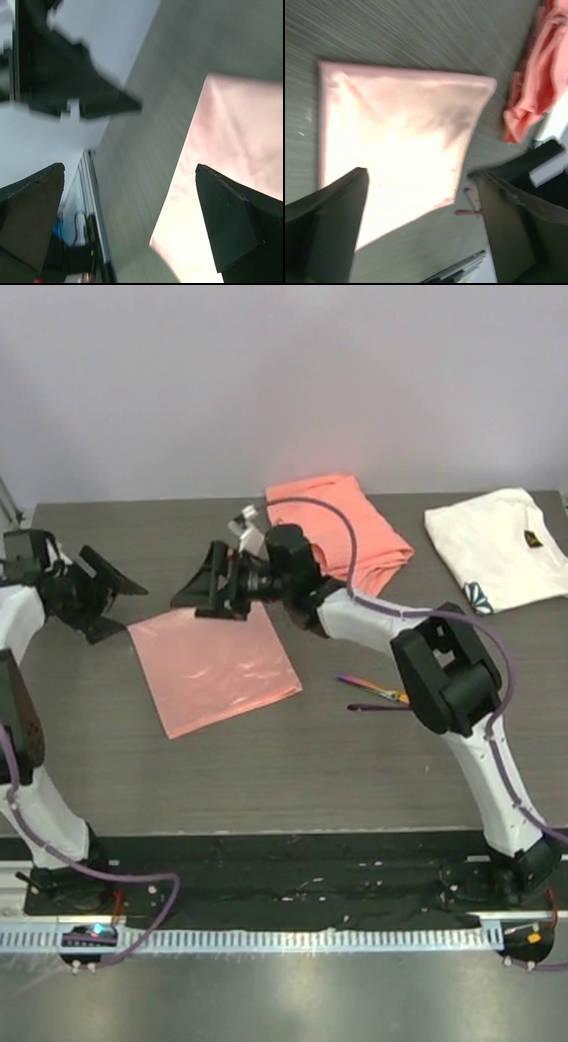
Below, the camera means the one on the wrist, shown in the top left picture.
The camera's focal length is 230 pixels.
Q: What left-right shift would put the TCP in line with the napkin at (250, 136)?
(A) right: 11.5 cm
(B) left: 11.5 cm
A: (A) right: 11.5 cm
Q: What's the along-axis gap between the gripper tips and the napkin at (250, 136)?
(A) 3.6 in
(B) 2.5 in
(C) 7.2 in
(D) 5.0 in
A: (B) 2.5 in
